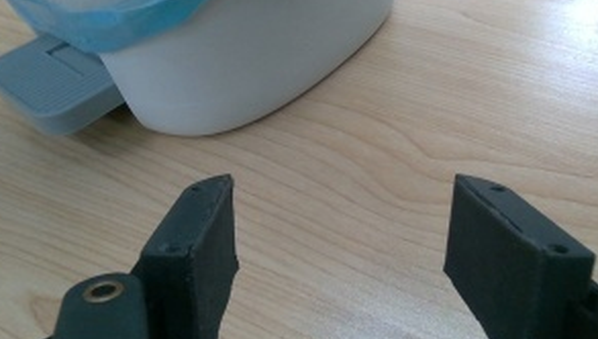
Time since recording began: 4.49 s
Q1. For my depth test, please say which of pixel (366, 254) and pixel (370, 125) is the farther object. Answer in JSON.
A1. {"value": "pixel (370, 125)"}

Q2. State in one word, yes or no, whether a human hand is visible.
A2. No

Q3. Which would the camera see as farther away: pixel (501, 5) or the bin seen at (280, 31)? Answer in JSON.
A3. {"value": "pixel (501, 5)"}

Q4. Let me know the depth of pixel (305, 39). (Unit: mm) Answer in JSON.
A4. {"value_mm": 188}

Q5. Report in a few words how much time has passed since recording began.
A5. 4.49 s

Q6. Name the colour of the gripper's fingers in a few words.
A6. black

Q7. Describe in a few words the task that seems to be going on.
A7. approaching a small pedal bin

